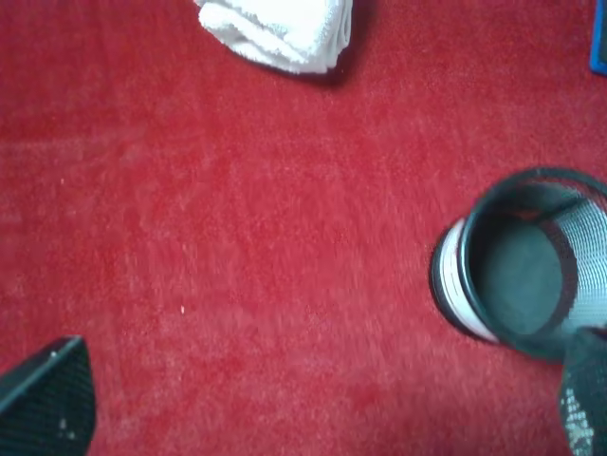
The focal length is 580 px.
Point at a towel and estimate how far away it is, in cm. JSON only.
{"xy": [287, 35], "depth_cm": 32.1}
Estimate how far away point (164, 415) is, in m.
0.333
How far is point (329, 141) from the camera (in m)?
0.371
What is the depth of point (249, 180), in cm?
36.7
